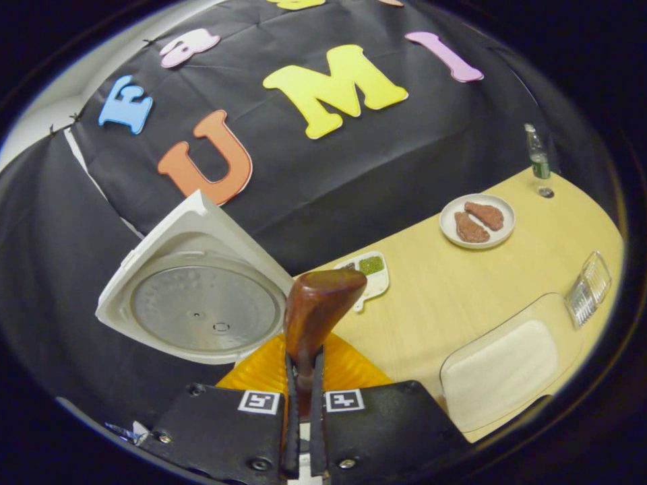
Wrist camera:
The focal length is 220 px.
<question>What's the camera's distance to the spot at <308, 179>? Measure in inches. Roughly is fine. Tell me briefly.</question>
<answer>Estimated at 25 inches.</answer>
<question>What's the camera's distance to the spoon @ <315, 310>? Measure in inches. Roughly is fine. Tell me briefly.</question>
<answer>Estimated at 3 inches.</answer>
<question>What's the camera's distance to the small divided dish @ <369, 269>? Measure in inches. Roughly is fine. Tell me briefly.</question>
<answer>Estimated at 22 inches.</answer>
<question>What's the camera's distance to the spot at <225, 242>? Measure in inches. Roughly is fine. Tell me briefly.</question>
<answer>Estimated at 6 inches.</answer>
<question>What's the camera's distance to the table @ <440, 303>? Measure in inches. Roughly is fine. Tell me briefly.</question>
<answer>Estimated at 15 inches.</answer>
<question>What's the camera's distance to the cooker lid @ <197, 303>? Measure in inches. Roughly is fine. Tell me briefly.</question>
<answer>Estimated at 7 inches.</answer>
